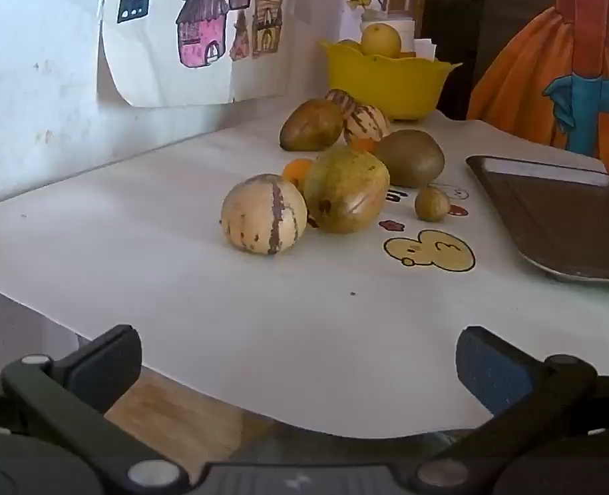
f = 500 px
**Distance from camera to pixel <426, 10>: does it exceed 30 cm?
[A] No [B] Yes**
B

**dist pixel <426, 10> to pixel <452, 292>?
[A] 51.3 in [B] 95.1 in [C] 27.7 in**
C

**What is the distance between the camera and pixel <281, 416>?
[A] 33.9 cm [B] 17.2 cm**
B

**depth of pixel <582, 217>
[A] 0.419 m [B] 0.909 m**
A

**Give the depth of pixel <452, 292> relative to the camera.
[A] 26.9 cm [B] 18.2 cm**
A

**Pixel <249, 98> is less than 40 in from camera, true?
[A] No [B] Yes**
B

